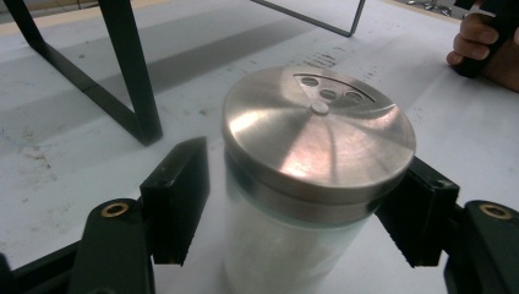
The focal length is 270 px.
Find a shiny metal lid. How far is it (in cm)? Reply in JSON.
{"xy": [320, 134], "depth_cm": 6.2}
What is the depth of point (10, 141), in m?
0.181
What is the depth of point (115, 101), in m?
0.221
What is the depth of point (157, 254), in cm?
7.3
